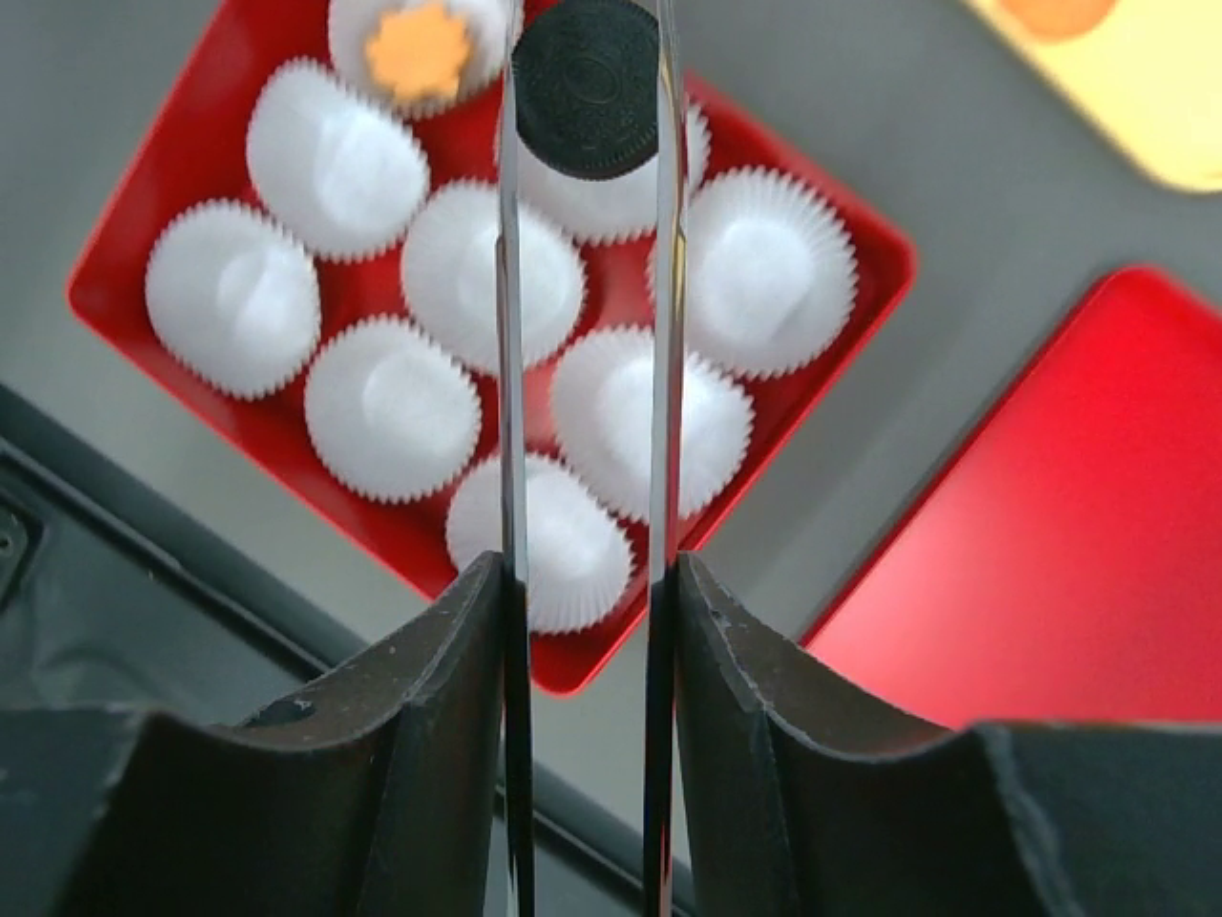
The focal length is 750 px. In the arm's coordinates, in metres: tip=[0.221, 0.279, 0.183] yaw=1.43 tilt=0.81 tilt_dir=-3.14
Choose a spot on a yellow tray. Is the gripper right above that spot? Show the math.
Yellow tray: at (1135, 62)
Spot straight below the gripper: (651, 487)
Error right in the image ≈ 0.173 m
Error up in the image ≈ 0.160 m
Image right, in the arm's axes = (cos(yaw), sin(yaw)) = (cos(1.43), sin(1.43)) = (0.140, 0.990)
Image up, in the arm's axes = (-sin(yaw), cos(yaw)) = (-0.990, 0.140)
Move = error right · image right + error up · image up = 0.173 · (0.140, 0.990) + 0.160 · (-0.990, 0.140) = (-0.134, 0.194) m
Target = tip + move = (0.221, 0.279) + (-0.134, 0.194) = (0.087, 0.473) m
Length of the move = √((-0.134)² + 0.194²) = 0.236 m
Lined up (within 0.02 m)? 0.236 ≥ 0.02, so no
